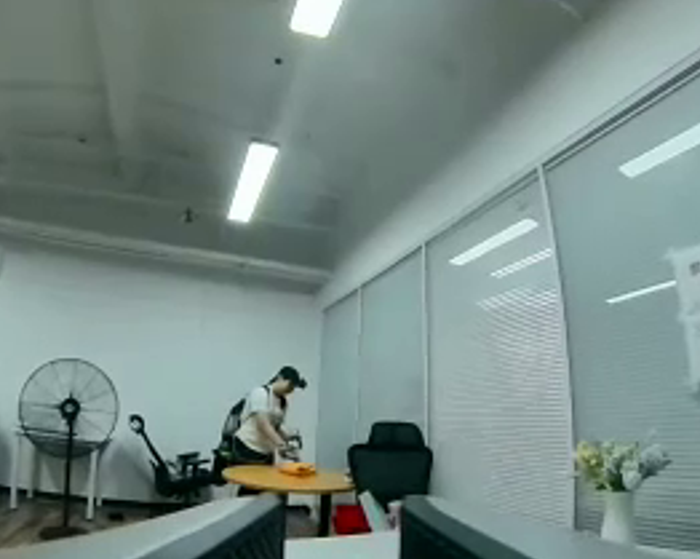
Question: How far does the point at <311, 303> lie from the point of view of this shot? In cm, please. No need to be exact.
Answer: The point at <311, 303> sits about 475 cm away.

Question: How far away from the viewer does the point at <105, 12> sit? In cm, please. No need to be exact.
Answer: Roughly 229 cm from the viewpoint.

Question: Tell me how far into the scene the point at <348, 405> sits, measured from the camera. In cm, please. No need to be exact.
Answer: The point at <348, 405> sits about 353 cm away.

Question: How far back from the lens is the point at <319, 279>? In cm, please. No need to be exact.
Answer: Depth: 453 cm.

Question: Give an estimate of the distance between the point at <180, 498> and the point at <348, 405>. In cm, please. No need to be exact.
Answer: I'd say 199 cm.

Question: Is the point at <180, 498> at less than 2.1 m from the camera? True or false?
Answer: false

